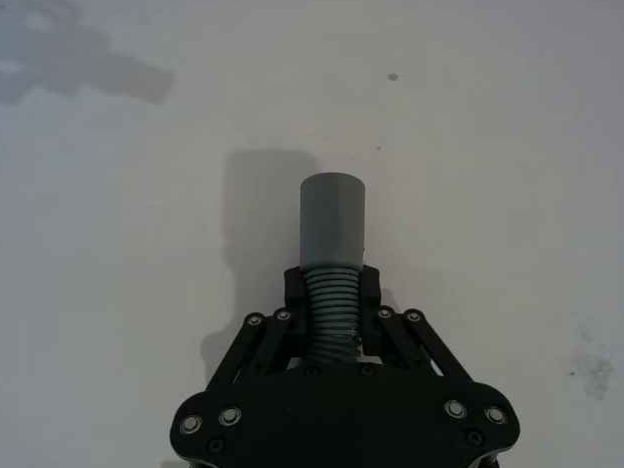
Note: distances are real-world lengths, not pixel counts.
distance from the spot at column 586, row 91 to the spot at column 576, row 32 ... 47 mm
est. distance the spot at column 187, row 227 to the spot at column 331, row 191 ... 73 mm
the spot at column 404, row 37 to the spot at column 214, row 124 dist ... 128 mm
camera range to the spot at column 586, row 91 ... 223 mm
